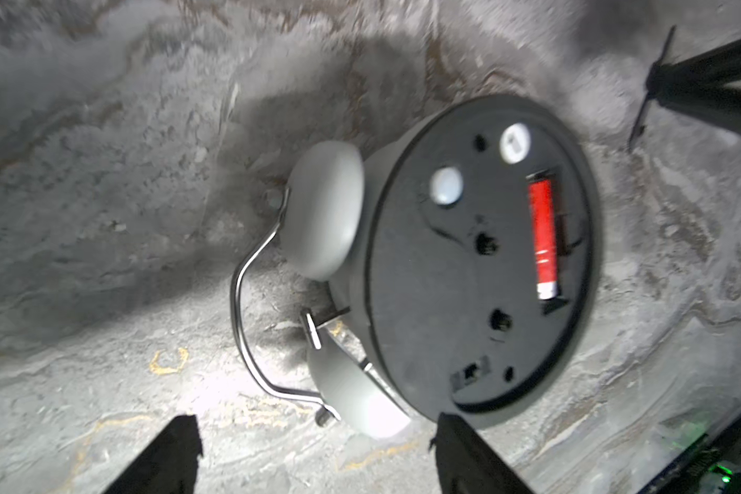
I need the offset from my fingertips to the red cylindrical battery at <544, 238> along my own left/right, up/down and forward/back axes. Answer in mm. right 90 mm; up 24 mm; forward 64 mm
